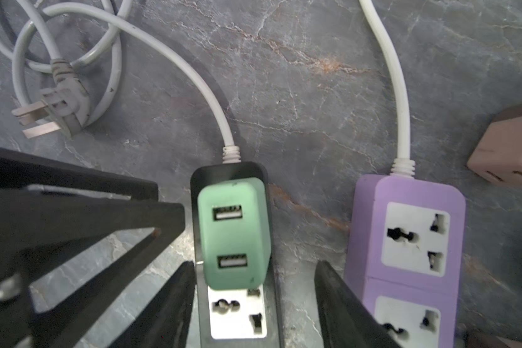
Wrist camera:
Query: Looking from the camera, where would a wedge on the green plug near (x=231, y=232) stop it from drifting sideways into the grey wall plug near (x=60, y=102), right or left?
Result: left
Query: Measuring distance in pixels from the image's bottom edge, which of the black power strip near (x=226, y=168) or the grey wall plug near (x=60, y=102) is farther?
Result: the grey wall plug
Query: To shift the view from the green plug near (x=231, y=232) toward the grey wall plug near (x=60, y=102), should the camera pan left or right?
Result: left
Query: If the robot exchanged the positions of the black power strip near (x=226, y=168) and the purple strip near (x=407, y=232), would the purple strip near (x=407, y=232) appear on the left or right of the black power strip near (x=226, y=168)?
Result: left
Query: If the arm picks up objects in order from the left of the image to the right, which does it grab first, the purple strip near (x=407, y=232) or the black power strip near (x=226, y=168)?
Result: the black power strip
